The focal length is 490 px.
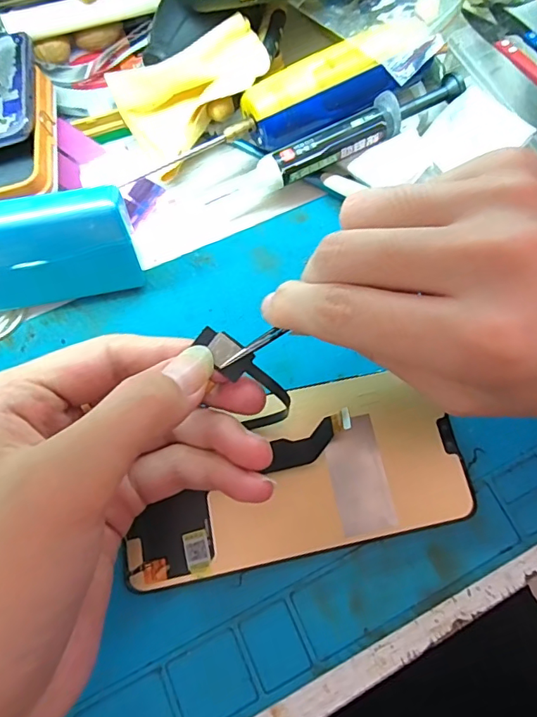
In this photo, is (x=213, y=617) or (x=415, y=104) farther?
(x=415, y=104)

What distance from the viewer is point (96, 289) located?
0.804 ft

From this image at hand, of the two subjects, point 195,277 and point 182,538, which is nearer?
point 182,538

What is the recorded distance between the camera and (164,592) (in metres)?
0.214

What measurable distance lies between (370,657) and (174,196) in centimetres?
23.7

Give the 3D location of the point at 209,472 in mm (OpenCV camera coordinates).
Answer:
(-21, 41, 183)

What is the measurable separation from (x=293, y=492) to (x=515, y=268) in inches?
5.47

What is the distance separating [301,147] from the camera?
0.243 metres

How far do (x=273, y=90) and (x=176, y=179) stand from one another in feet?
0.237

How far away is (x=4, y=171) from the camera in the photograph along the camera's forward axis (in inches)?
9.48

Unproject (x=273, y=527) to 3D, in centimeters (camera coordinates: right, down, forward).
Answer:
(0.2, 7.3, 22.0)

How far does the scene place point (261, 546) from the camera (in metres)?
0.218

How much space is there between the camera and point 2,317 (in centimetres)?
24.6

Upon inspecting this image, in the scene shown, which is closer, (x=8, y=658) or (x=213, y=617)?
(x=8, y=658)

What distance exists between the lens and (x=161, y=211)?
0.860ft

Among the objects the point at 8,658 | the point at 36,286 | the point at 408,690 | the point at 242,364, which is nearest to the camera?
the point at 8,658

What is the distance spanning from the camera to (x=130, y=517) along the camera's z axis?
19.9 centimetres

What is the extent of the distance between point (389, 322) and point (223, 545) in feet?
0.424

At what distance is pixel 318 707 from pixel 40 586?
0.133 meters

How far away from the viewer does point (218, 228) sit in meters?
0.258

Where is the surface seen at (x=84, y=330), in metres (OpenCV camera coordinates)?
(-0.092, -0.015, 0.245)

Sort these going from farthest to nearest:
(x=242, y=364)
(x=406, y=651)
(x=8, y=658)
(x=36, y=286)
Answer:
(x=36, y=286) > (x=406, y=651) > (x=242, y=364) > (x=8, y=658)

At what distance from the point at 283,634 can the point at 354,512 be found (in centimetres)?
5.6
